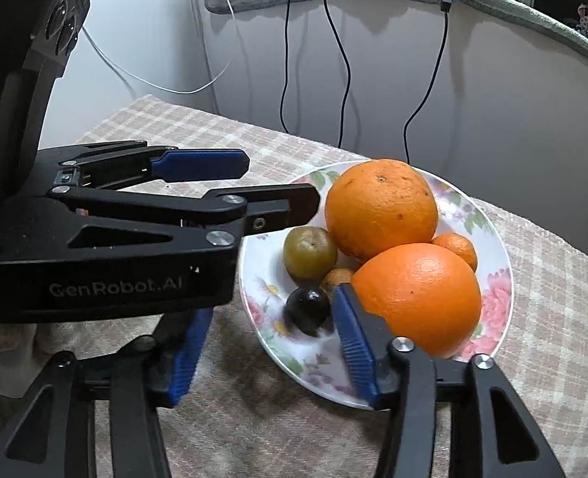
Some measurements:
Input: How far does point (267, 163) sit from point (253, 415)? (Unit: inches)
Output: It comes to 8.8 in.
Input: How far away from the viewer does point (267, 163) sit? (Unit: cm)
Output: Somewhere near 27.7 cm.
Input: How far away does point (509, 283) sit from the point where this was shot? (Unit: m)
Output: Estimated at 0.146 m.
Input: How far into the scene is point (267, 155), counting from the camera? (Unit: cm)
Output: Estimated at 28.4 cm.
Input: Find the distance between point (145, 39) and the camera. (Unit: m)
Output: Looks like 0.368 m.
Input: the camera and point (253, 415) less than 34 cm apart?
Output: Yes.
